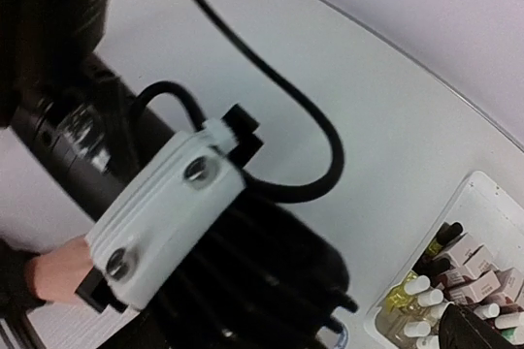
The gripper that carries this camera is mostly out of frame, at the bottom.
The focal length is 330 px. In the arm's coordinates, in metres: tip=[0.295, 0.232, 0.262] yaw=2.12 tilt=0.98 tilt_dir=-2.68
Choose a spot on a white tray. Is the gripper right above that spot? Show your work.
White tray: pixel (490, 215)
Spot straight below the gripper: (301, 332)
Gap right in the image ≈ 0.312 m
Gap up in the image ≈ 0.140 m
Image right, in the arm's axes = (cos(yaw), sin(yaw)) = (cos(2.12), sin(2.12)) = (-0.522, 0.853)
Image up, in the arm's axes = (-sin(yaw), cos(yaw)) = (-0.853, -0.522)
Move = gap right × image right + gap up × image up = 0.312 × (-0.522, 0.853) + 0.140 × (-0.853, -0.522) = (-0.282, 0.193) m
Target = tip + move = (0.295, 0.232) + (-0.282, 0.193) = (0.013, 0.425) m
Distance to move = √((-0.282)² + 0.193²) = 0.342 m
Lined up (within 0.02 m)? 0.342 ≥ 0.02, so no
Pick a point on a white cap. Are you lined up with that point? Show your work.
White cap: pixel (414, 329)
Spot straight below the gripper: (301, 332)
Gap right in the image ≈ 0.139 m
Gap up in the image ≈ -0.002 m
Image right, in the arm's axes = (cos(yaw), sin(yaw)) = (cos(2.12), sin(2.12)) = (-0.522, 0.853)
Image up, in the arm's axes = (-sin(yaw), cos(yaw)) = (-0.853, -0.522)
Move = gap right × image right + gap up × image up = 0.139 × (-0.522, 0.853) + (-0.002) × (-0.853, -0.522) = (-0.071, 0.120) m
Target = tip + move = (0.295, 0.232) + (-0.071, 0.120) = (0.224, 0.352) m
Distance to move = √((-0.071)² + 0.120²) = 0.139 m
Lined up (within 0.02 m)? 0.139 ≥ 0.02, so no
